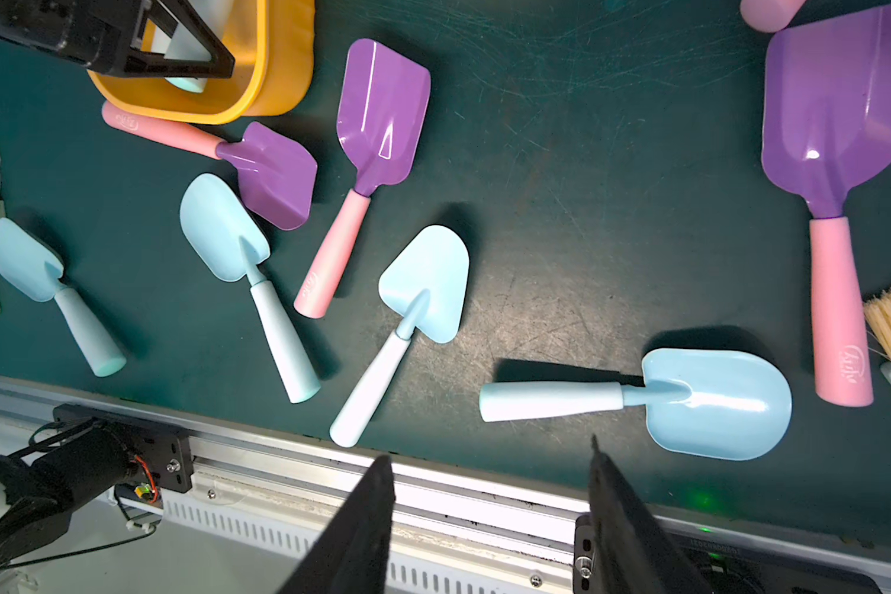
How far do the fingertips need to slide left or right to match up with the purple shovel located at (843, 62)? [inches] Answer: 7.5 in to the right
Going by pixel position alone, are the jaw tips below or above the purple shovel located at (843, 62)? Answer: Below
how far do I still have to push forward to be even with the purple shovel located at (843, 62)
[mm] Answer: 173 mm
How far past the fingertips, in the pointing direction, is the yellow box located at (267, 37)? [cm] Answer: 21.4 cm
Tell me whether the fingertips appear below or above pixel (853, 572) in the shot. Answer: Above
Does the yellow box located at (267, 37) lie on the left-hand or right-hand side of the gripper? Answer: Left
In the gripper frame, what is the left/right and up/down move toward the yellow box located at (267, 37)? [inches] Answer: 5.3 in to the left / 3.6 in up
